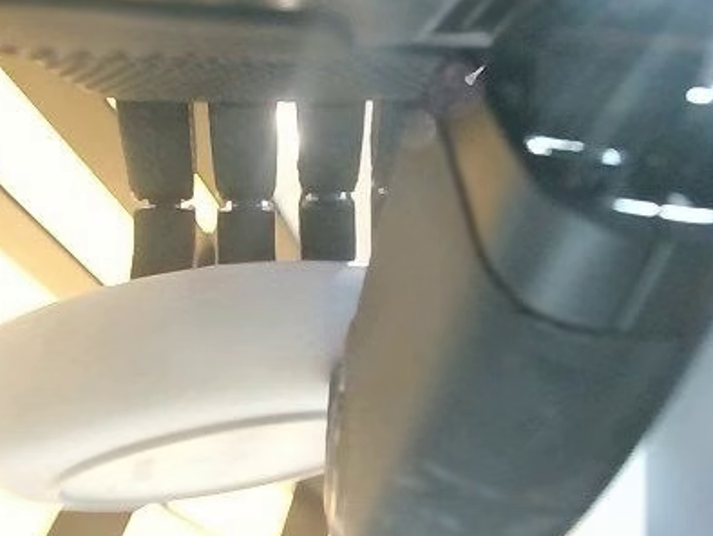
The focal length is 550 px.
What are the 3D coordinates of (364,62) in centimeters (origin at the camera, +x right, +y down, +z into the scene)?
(0.1, -2.3, 6.1)

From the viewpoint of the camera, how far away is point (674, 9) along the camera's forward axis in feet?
0.22

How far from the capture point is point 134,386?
3.33 inches

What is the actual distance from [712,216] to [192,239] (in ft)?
0.41

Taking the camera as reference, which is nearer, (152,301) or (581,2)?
(581,2)

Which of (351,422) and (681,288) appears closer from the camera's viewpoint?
(681,288)

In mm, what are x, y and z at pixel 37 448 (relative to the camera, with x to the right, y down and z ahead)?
(-53, 30, 88)

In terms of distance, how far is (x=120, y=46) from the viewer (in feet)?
0.19

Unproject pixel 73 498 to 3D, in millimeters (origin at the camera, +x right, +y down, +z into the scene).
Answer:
(-60, 49, 114)

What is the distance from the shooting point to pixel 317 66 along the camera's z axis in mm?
61

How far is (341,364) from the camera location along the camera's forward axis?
0.08m

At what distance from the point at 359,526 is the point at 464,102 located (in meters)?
0.06

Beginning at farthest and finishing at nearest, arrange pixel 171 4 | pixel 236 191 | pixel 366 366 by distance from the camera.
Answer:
pixel 236 191
pixel 366 366
pixel 171 4

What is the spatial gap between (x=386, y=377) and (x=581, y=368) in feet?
0.08

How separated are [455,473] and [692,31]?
0.07m

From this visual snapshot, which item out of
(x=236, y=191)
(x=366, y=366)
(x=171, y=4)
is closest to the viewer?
(x=171, y=4)

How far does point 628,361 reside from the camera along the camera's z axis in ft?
0.18

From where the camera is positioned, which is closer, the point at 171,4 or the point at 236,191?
the point at 171,4

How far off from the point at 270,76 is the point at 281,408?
0.05 m

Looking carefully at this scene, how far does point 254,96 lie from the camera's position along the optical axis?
0.259 feet

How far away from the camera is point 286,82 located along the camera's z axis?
0.223 ft

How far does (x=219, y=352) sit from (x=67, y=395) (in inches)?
1.07

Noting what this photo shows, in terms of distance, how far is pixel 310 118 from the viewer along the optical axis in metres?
0.13
